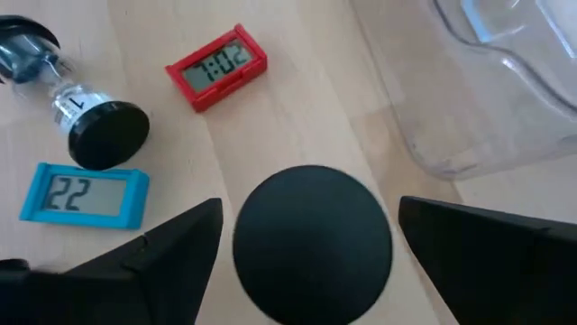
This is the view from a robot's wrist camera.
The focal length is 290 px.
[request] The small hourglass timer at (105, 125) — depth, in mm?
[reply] 161
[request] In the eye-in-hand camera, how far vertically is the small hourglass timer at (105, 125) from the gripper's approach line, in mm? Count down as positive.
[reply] -17
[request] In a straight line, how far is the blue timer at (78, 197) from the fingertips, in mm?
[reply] 150
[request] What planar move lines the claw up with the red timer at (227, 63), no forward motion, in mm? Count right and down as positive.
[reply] -52, -48
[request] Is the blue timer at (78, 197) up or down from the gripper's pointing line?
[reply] down
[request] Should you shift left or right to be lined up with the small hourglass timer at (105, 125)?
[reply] left
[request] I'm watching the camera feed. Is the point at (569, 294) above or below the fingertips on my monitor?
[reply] below
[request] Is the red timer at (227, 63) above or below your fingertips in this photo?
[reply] above
